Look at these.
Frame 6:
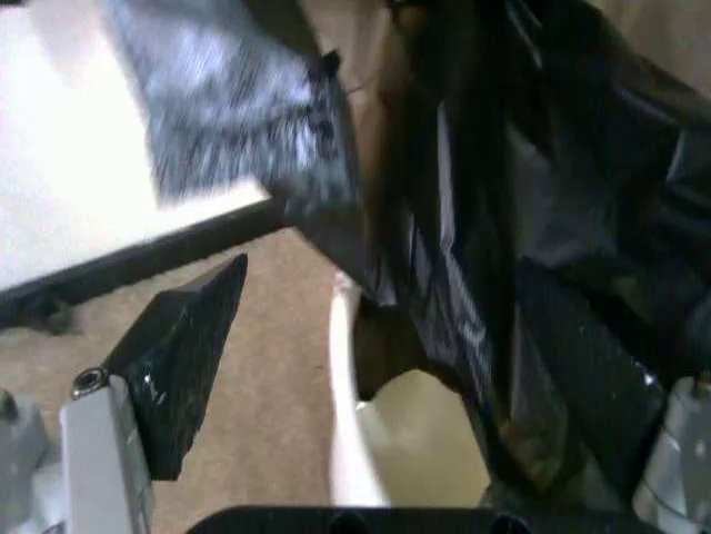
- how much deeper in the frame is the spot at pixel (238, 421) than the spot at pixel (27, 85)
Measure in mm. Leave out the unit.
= 135
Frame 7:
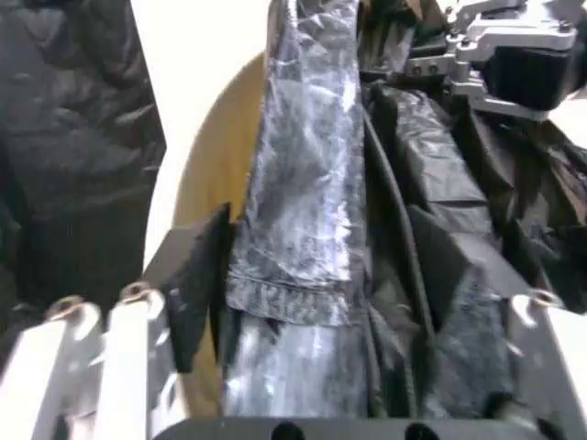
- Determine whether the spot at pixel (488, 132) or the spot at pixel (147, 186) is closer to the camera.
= spot at pixel (488, 132)
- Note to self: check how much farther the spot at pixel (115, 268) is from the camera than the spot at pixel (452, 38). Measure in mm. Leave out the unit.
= 126
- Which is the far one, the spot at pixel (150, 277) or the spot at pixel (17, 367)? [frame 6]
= spot at pixel (150, 277)
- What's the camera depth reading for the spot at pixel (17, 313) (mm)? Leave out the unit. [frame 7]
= 294
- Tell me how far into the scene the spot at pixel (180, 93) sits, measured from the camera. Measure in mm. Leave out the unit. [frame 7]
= 425
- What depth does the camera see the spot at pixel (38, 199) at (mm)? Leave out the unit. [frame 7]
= 270
